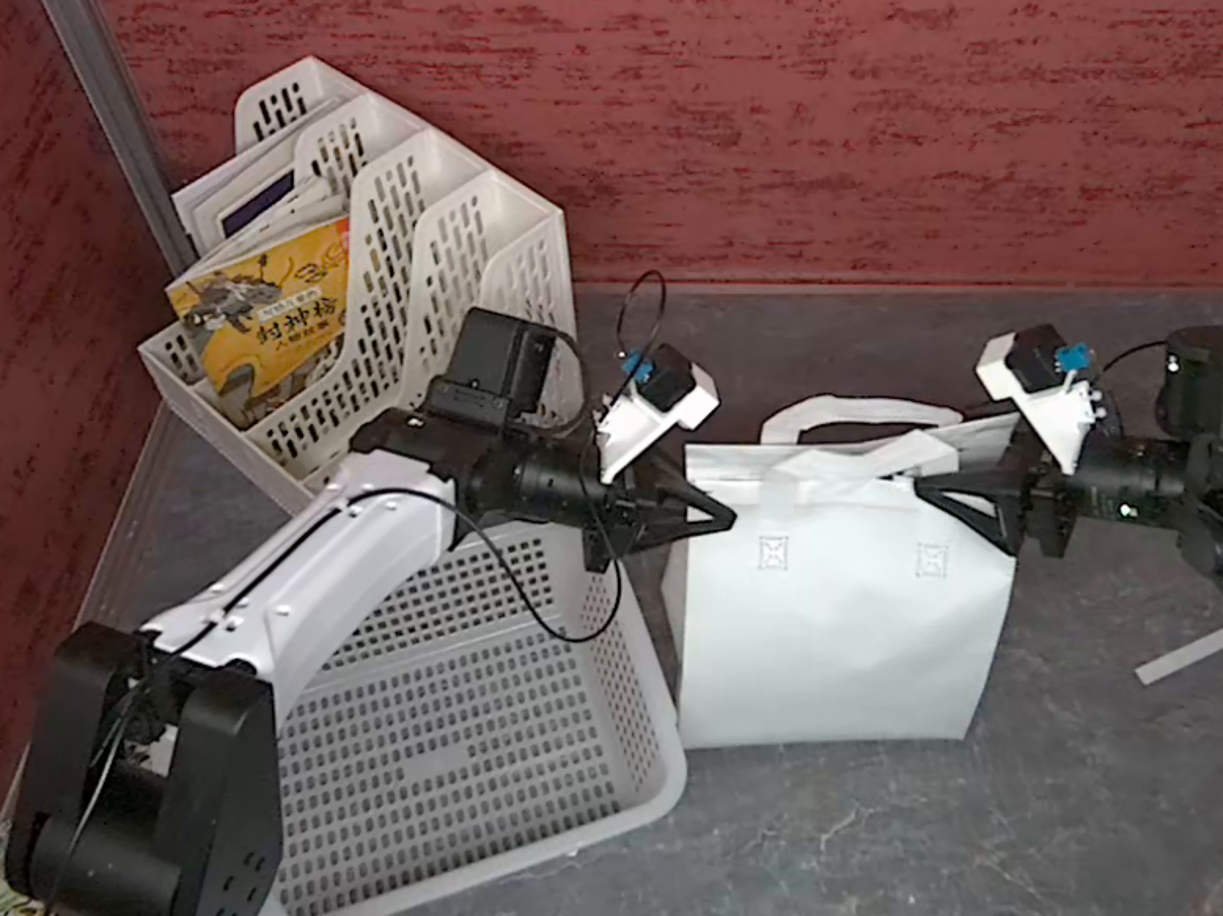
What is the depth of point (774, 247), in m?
1.23
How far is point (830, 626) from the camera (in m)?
0.82
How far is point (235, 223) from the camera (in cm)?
95.0
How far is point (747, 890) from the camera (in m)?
0.84
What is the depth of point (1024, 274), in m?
1.26
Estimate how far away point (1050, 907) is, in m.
0.84
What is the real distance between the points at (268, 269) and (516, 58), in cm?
29.6
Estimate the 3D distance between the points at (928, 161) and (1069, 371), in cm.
49.8
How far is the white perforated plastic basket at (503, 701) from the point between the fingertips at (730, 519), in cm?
27.7
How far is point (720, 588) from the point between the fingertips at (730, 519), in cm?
5.2
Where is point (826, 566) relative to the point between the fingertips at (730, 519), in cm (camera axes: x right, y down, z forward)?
6.8, 3.4, 0.8
